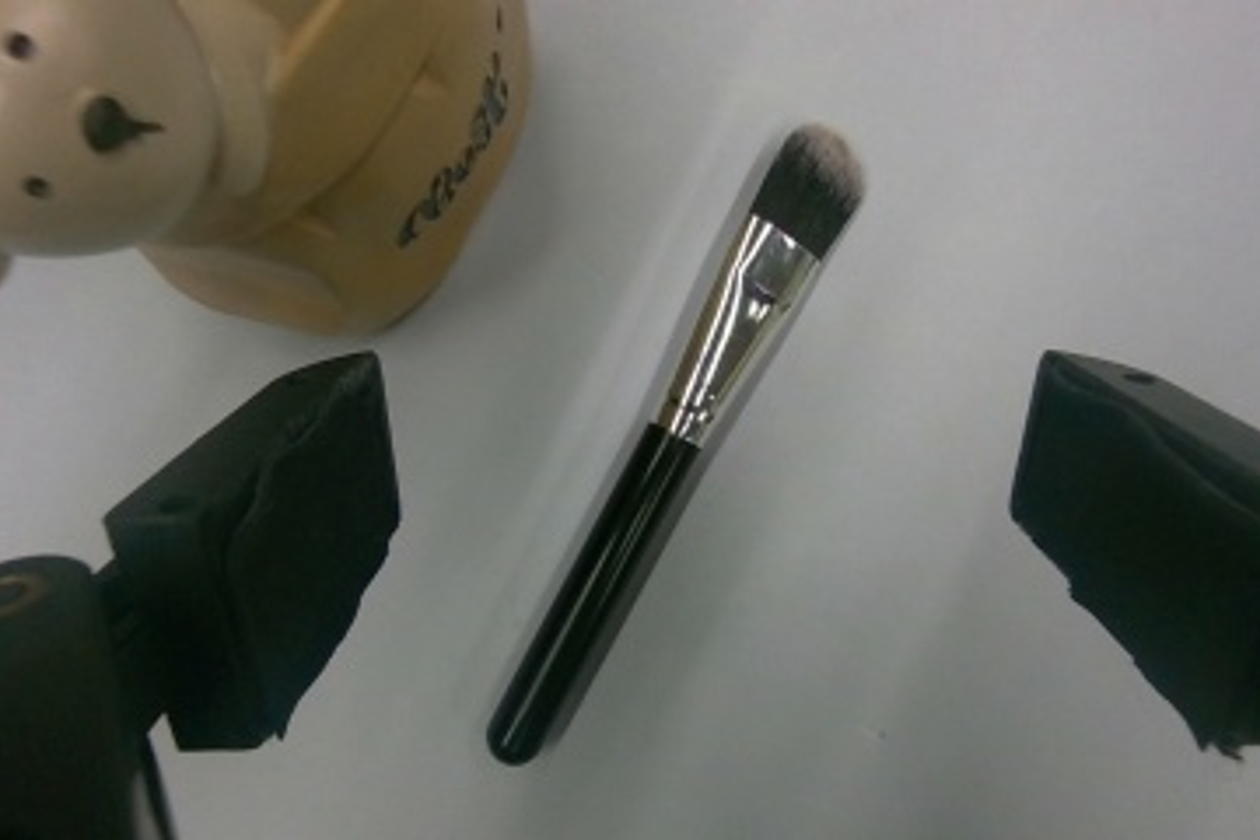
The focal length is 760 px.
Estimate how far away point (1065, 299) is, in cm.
15.8
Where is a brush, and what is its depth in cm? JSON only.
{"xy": [806, 197], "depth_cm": 15.0}
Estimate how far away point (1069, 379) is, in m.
0.089
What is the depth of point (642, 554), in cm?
15.2
